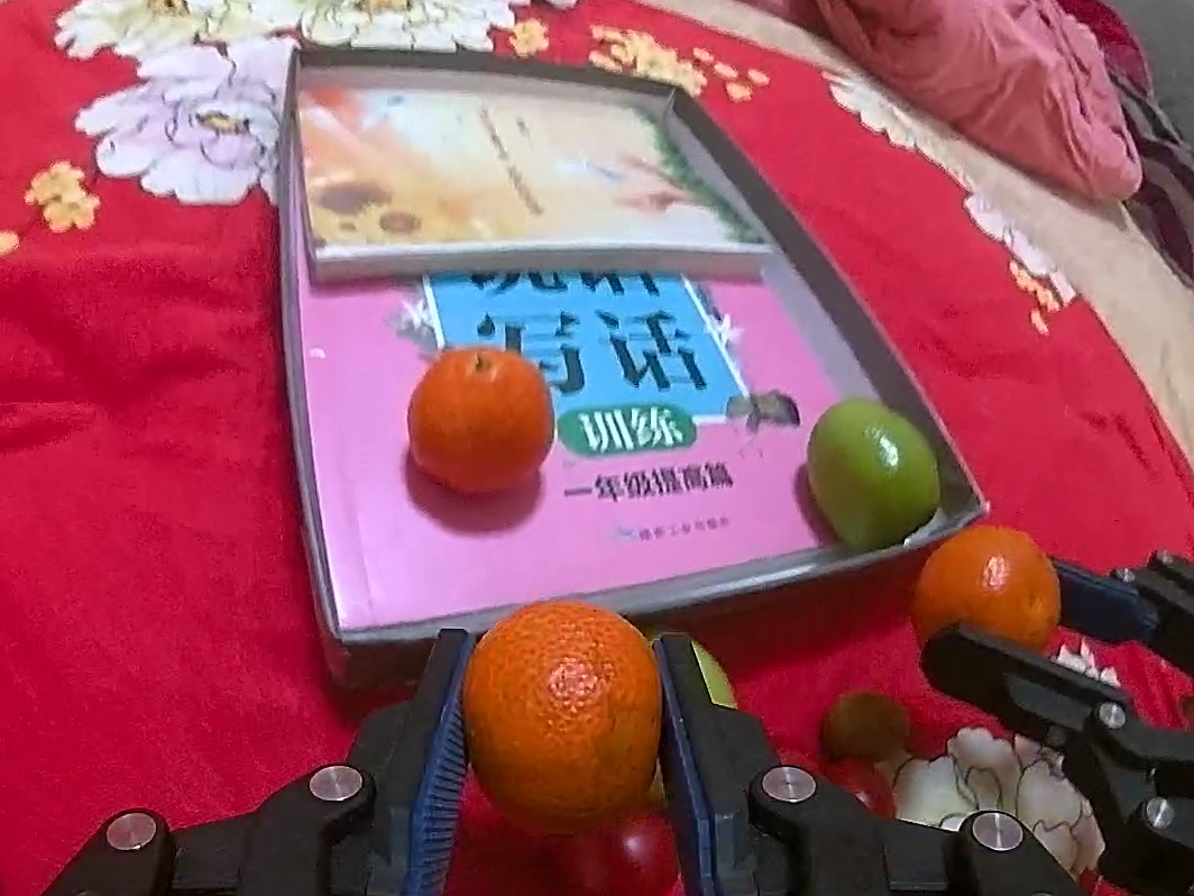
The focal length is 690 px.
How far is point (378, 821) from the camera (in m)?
0.07
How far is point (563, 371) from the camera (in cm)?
23.8
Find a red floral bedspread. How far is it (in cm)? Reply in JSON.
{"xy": [1, 594], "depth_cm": 14.1}
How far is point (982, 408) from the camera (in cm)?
31.5
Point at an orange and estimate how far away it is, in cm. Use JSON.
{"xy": [562, 685], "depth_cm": 9.5}
